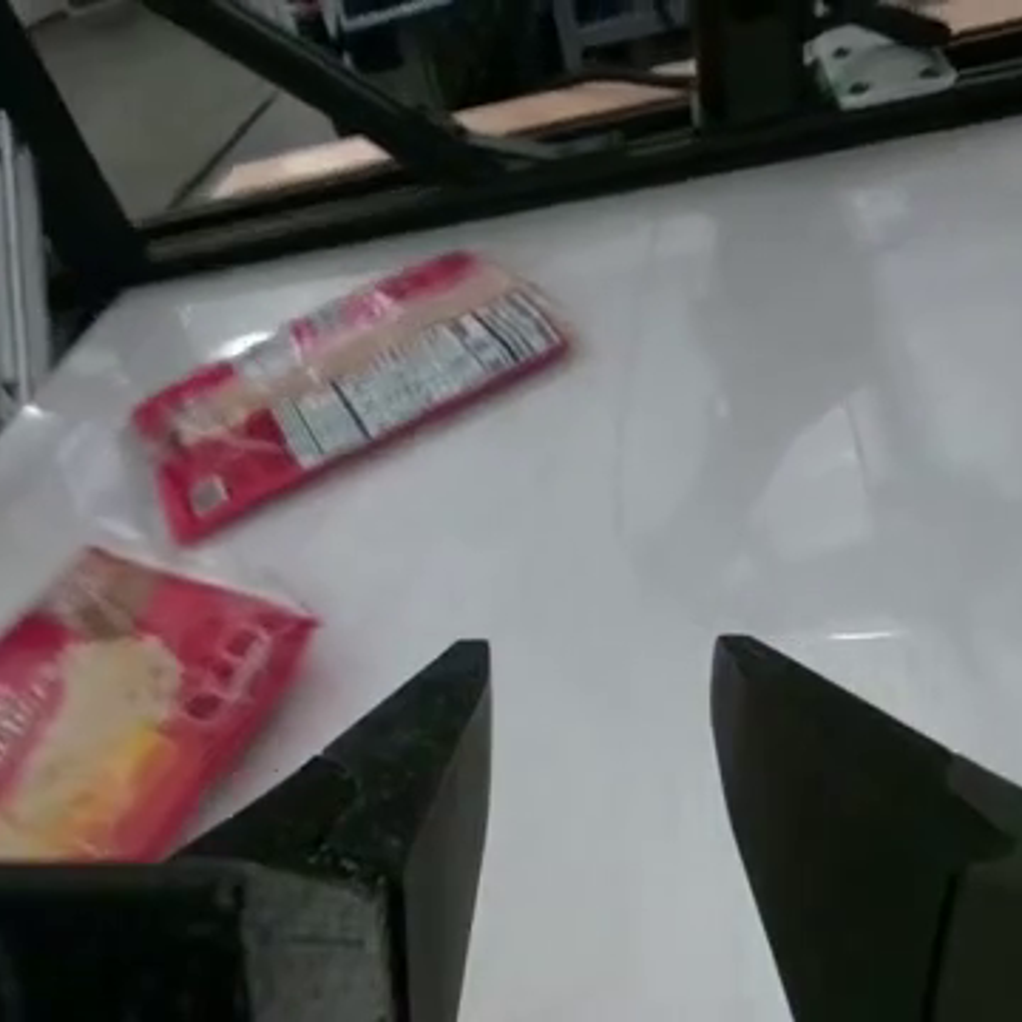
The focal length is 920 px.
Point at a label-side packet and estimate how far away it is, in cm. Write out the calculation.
Location: (353, 384)
Opposite edges: (153, 477), (528, 287)
Size in pixels = √((528 − 153)² + (477 − 287)²) = 420 px
Physical size ≈ 16.1 cm
Depth = focal length × physical size / size in pixels = 920 × 16.1 / 420 = 35.3 cm
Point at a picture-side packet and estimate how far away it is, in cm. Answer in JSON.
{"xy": [63, 722], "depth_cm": 24.5}
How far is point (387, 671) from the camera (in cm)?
25.3
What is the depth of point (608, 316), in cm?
36.0
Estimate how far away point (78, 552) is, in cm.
33.2
